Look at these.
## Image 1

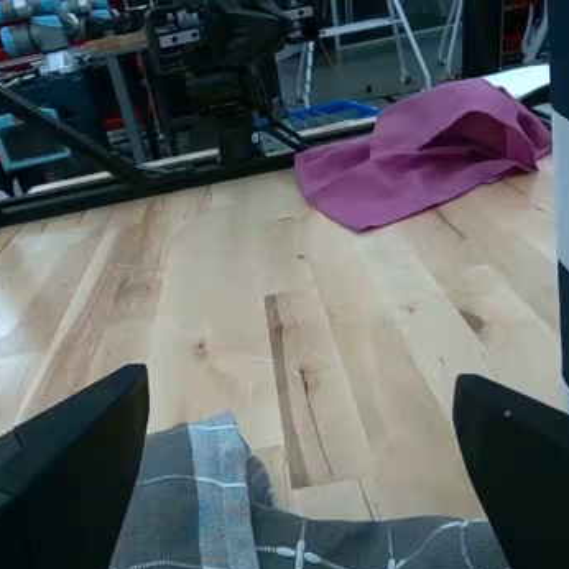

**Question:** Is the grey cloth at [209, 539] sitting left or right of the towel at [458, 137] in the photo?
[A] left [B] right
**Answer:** A

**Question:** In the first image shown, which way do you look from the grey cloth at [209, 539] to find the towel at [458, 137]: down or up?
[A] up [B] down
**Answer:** A

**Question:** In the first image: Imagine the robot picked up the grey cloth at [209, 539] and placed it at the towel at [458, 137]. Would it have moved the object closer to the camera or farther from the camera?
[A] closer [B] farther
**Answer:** B

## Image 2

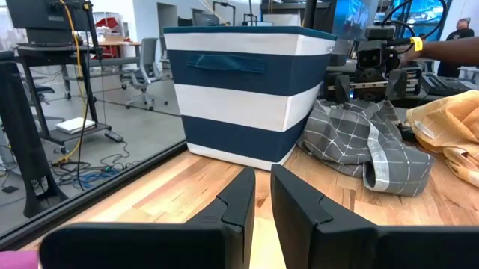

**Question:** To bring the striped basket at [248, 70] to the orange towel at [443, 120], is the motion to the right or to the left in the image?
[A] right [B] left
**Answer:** A

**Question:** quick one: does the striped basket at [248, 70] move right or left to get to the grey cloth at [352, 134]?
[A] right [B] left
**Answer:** A

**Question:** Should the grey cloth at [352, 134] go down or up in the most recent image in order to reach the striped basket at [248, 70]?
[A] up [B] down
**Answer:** A

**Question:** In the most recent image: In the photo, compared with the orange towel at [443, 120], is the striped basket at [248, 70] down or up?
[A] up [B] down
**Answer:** A

